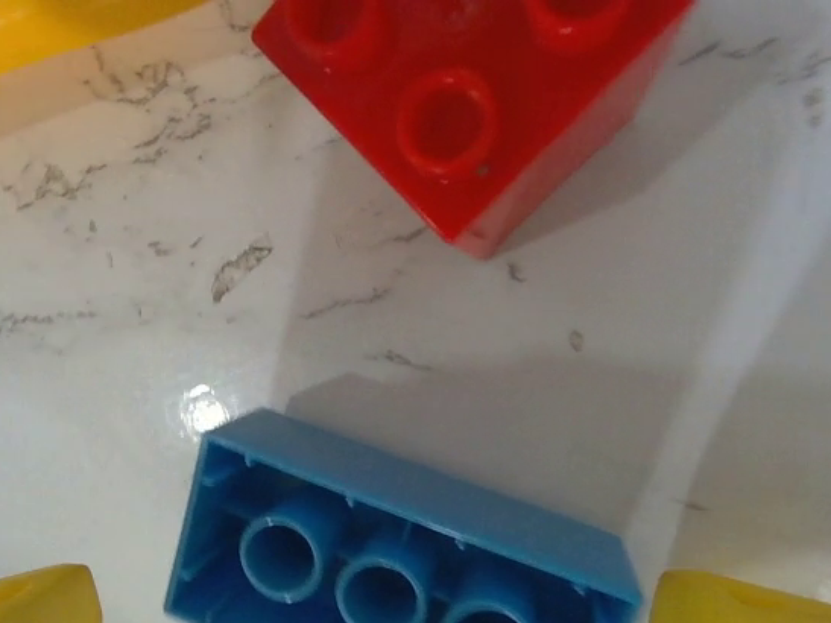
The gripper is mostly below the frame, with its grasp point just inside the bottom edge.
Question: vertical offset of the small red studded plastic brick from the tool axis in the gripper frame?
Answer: 7.1 centimetres up

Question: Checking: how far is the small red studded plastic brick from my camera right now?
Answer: 5.5 centimetres

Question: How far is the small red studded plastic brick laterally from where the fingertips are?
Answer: 0.9 centimetres to the right

